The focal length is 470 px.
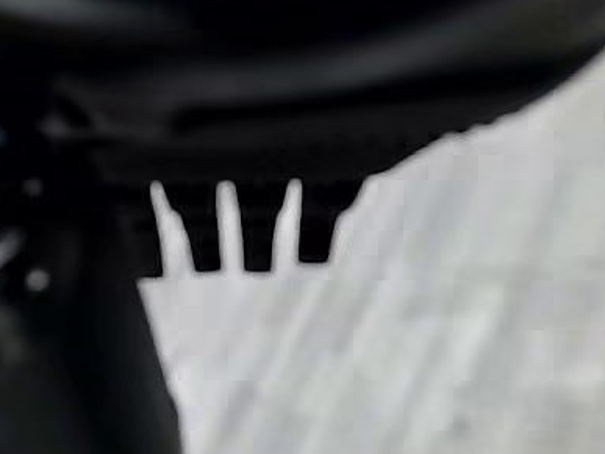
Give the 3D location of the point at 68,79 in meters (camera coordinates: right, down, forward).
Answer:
(-0.025, -0.016, 0.050)

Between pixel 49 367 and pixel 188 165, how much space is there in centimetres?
3.4

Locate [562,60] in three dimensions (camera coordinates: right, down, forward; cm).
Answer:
(3.5, -2.2, 7.1)

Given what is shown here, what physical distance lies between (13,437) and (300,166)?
0.057 m

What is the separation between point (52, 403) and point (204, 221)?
0.076 metres

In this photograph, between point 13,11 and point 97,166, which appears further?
point 97,166

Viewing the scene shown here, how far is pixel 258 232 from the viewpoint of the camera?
189 millimetres

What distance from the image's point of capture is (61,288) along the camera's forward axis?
0.188 ft

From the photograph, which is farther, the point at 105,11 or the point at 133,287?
the point at 133,287

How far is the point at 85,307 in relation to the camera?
60mm

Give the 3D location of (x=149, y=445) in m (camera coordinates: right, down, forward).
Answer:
(-0.025, 0.035, 0.071)

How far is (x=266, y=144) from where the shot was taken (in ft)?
0.220

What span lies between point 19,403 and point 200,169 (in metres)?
0.041

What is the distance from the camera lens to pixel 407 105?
66 millimetres

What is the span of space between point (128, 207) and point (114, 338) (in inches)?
1.73

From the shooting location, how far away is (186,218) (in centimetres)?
12.4

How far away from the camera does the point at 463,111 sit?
0.073 meters

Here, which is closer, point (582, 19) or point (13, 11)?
point (13, 11)

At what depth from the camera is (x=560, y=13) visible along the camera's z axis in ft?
0.210

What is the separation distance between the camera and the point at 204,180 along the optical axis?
0.078 metres

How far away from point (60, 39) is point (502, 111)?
6.4 cm
